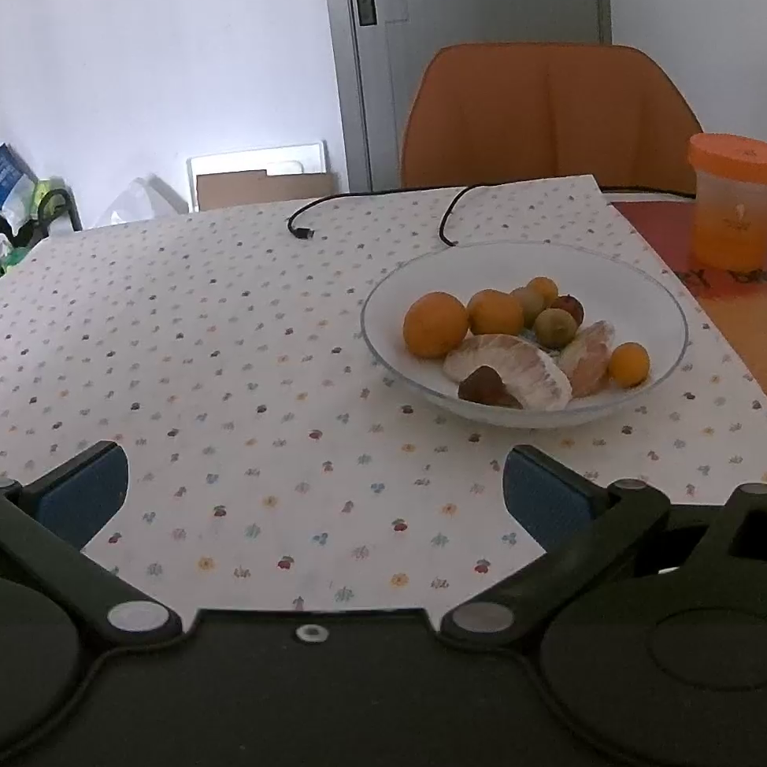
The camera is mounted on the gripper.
If the image were rotated 180 degrees, which side would the orange-lidded translucent jar be on, right or left?
1) right
2) left
2
Turning the picture 90 degrees clockwise into portrait, which half would hold the orange-lidded translucent jar, the top or bottom?
1) top
2) bottom
2
Is the shallow white round plate @ (x=612, y=289) closer to the image's right edge than to its left edge?
1) no
2) yes
2
If y counts upward from the bottom of the image, does min(y of the orange-lidded translucent jar, y of the smaller orange fruit @ (x=437, y=321)) equal the y of the orange-lidded translucent jar?
1) no
2) yes
1
If a crop mistakenly cut the part of the shallow white round plate @ (x=612, y=289) out of the photo, which half was kept, left or right?
1) right
2) left
2
